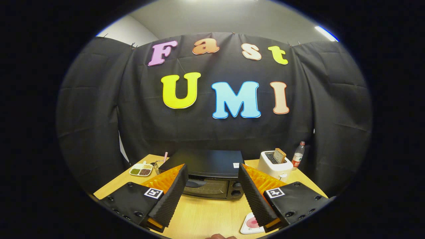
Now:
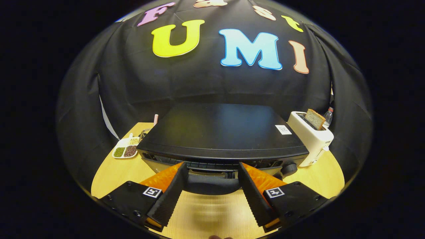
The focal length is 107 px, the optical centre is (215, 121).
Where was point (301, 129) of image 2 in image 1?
[263, 164]
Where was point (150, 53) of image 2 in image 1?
[161, 101]
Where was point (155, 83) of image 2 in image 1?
[165, 128]
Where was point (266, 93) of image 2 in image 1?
[248, 137]
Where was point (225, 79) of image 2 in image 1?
[215, 129]
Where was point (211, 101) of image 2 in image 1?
[205, 144]
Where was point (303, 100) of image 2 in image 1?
[284, 136]
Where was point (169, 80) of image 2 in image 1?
[175, 127]
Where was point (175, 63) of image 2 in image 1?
[180, 115]
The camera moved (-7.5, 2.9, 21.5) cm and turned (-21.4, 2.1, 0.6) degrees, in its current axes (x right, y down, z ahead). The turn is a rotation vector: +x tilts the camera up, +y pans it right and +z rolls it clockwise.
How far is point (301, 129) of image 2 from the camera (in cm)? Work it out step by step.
Same point in image 1: (263, 164)
Lens distortion: too large to triangulate
Estimated depth ≈ 28.2 cm
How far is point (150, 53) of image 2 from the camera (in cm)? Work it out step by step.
Same point in image 1: (161, 101)
Lens distortion: too large to triangulate
Estimated depth ≈ 39.2 cm
